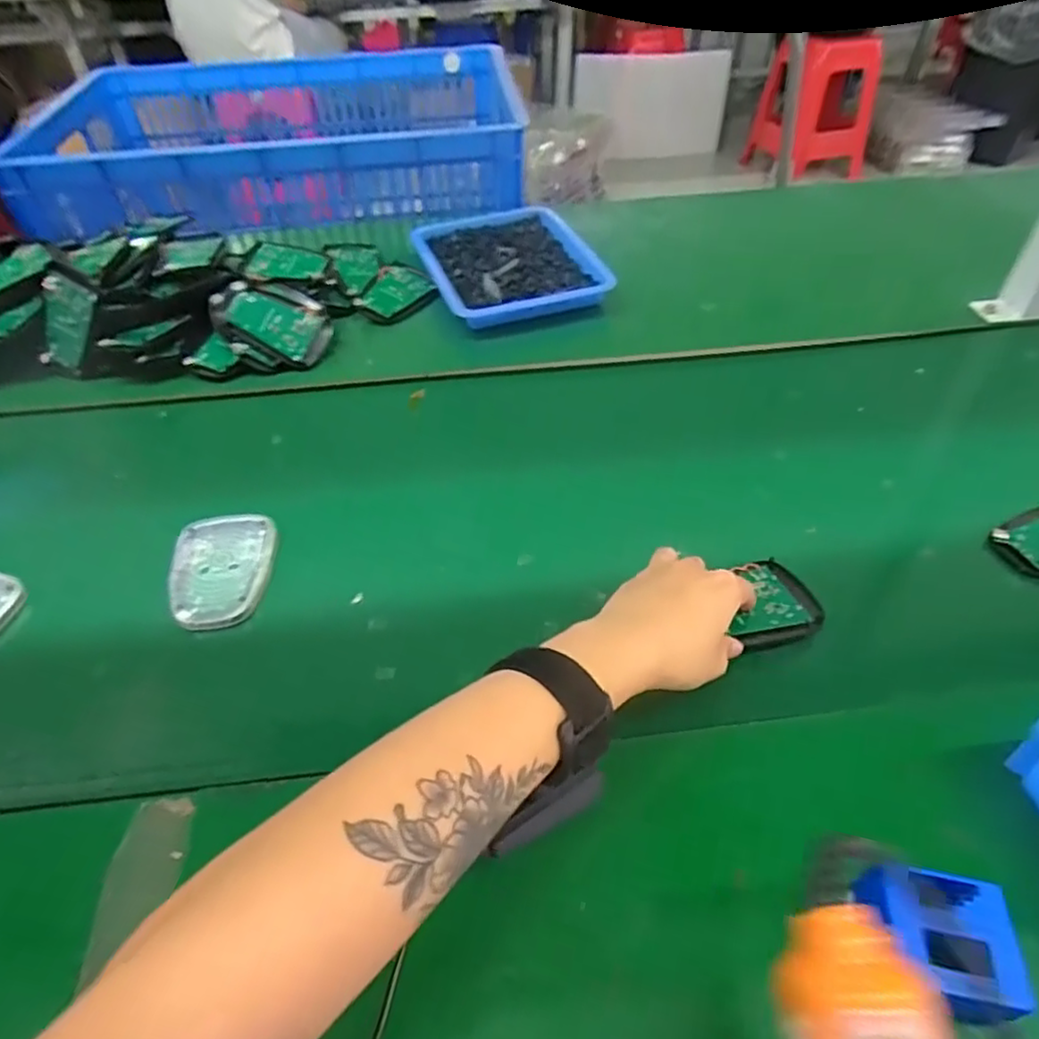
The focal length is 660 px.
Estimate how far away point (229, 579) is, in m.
0.467
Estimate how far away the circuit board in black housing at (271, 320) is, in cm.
63.9
